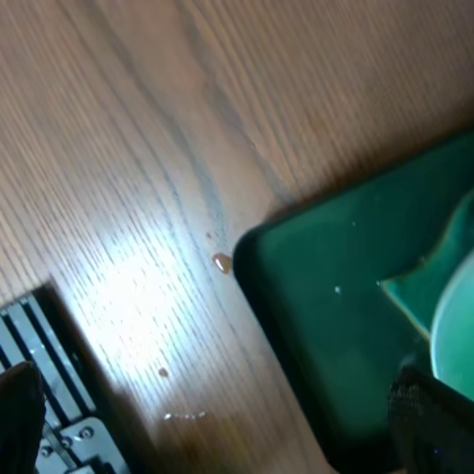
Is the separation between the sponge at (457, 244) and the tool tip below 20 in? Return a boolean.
True
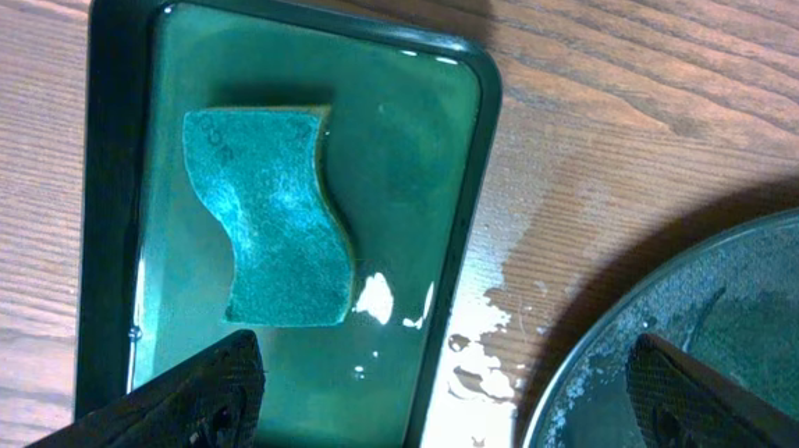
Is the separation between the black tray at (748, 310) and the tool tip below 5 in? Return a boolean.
False
